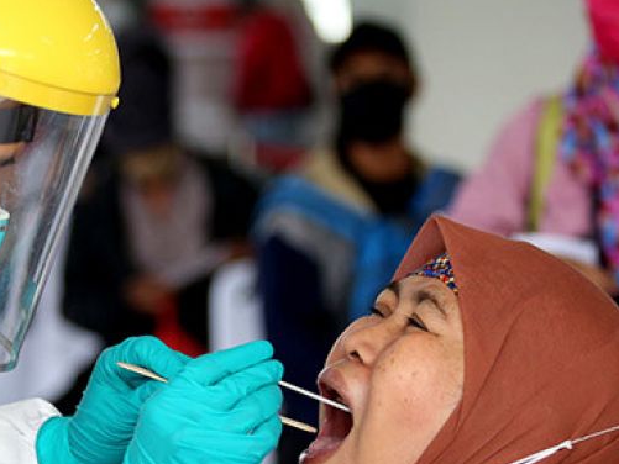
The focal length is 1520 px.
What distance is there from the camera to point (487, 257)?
1825 millimetres

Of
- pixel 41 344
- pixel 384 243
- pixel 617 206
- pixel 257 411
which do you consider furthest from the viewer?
pixel 41 344

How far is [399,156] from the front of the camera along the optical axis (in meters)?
3.66

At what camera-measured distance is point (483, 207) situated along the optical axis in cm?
292

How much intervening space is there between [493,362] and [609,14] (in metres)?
1.31

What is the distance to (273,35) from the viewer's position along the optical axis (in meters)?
9.38

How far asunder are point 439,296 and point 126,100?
8.24 ft

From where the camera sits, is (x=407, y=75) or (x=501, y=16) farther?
(x=501, y=16)

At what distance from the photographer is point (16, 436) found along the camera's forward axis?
198cm

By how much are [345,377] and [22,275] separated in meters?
0.42

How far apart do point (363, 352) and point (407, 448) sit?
14 cm

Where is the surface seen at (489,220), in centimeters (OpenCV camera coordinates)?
(34, -2, 291)

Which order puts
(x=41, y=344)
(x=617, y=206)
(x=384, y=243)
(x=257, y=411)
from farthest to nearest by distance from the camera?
(x=41, y=344), (x=384, y=243), (x=617, y=206), (x=257, y=411)

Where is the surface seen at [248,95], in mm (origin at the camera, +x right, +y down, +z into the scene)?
(-379, -851, 9510)

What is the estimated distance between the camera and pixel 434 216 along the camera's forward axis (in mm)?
1925

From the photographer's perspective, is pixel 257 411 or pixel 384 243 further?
pixel 384 243

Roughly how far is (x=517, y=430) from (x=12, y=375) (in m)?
3.14

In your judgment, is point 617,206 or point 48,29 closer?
point 48,29

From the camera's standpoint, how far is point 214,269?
4.21m

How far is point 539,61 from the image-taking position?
4.87 metres

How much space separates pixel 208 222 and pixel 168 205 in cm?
12

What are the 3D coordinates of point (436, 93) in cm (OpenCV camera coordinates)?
(40, -44, 488)

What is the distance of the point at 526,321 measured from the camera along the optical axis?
1.77 metres
